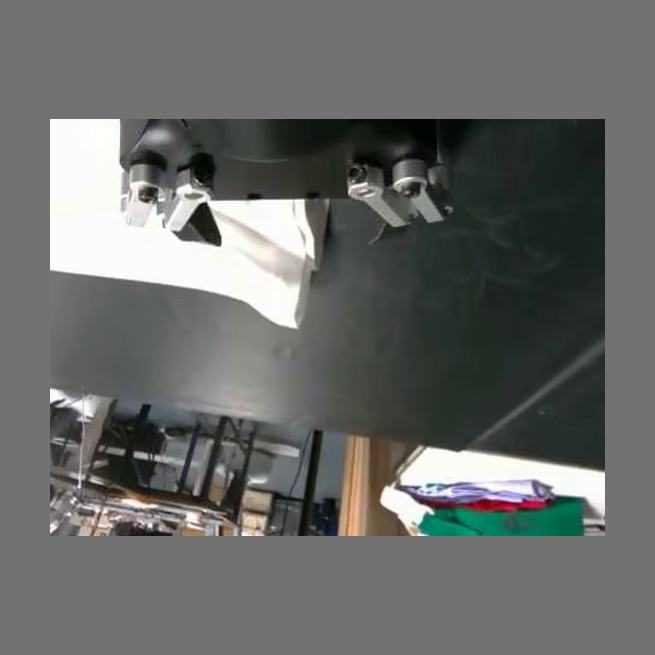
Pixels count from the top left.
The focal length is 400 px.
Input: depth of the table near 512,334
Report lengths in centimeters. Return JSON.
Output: {"result_cm": 32.3}
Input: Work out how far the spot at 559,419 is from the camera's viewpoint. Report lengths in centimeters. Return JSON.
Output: {"result_cm": 44.3}
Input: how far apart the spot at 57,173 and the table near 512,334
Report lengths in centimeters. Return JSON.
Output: {"result_cm": 34.9}
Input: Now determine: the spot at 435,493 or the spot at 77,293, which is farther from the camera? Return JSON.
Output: {"result": "spot at 435,493"}
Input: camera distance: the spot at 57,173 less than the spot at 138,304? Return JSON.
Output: {"result": true}
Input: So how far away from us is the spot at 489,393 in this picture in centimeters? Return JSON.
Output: {"result_cm": 41.3}
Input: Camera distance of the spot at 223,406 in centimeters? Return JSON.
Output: {"result_cm": 54.6}
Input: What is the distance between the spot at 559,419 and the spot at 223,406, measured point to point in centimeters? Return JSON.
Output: {"result_cm": 41.3}
